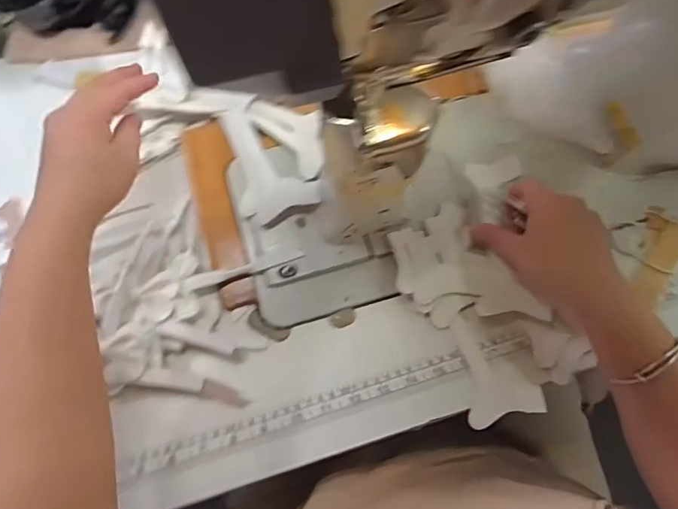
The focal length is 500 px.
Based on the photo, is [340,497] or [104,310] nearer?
[340,497]

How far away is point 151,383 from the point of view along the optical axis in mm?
419

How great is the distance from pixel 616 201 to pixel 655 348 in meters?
0.17

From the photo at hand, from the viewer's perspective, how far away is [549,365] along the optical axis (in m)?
0.43

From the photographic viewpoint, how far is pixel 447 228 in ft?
1.53

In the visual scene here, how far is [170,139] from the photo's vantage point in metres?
0.53

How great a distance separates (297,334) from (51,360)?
0.641 feet

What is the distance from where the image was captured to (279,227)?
469mm

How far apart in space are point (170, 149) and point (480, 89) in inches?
13.01

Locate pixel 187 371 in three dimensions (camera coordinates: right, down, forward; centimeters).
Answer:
(-12.9, 10.0, 43.3)

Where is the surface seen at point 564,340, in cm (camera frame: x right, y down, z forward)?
(19.6, 7.5, 42.8)

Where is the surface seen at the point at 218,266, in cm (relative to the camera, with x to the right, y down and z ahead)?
(-11.5, 1.1, 47.9)

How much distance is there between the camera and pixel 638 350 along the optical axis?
37.1 centimetres

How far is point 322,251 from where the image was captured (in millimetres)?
467

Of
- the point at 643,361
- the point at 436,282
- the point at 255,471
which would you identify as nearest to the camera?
the point at 643,361

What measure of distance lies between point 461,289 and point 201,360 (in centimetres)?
24.0

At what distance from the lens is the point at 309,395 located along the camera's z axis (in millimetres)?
434

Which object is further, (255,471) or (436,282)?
(436,282)

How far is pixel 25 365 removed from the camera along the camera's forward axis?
30.7 cm

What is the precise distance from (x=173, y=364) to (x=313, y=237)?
164 millimetres

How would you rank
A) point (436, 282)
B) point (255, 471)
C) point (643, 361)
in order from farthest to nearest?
point (436, 282) > point (255, 471) > point (643, 361)

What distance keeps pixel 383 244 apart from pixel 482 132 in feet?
0.53
